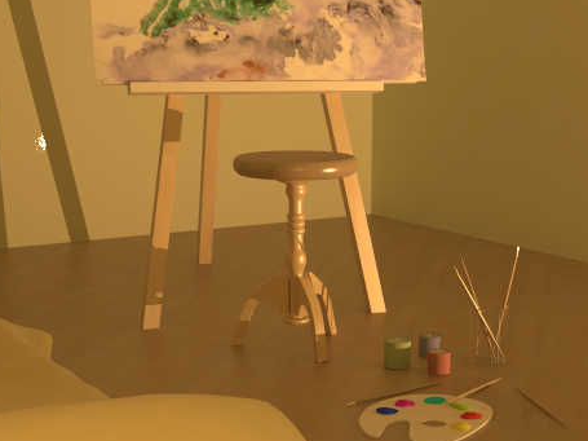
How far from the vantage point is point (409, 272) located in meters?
4.39

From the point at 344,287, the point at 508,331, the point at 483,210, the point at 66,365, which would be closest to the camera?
the point at 66,365

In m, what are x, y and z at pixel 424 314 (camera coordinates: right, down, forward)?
(0.42, 0.31, 3.69)

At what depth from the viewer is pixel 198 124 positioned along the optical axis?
5.30 m

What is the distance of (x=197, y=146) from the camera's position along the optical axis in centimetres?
532

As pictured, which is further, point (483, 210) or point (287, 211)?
point (287, 211)

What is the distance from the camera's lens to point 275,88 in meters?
3.59

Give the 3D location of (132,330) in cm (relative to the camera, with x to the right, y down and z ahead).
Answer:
(-49, 34, 351)

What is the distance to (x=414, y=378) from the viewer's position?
118 inches

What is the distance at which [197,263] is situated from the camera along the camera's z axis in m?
4.57

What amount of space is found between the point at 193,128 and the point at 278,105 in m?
0.46

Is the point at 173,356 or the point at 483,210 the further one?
the point at 483,210

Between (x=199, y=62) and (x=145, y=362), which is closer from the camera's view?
(x=145, y=362)

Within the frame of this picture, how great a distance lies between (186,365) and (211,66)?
0.96 m

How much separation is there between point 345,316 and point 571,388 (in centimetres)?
97

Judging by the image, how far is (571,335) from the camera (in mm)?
3424

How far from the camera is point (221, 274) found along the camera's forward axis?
14.3 feet

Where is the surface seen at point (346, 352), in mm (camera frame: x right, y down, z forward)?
(151, 376, 3246)

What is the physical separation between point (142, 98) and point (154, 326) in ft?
6.06

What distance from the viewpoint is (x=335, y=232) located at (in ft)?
17.4

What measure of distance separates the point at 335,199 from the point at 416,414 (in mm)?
3119

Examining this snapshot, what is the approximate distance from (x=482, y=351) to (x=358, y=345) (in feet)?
1.30

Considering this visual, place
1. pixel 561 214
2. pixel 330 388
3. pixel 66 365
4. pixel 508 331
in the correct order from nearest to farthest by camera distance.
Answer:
pixel 330 388
pixel 66 365
pixel 508 331
pixel 561 214
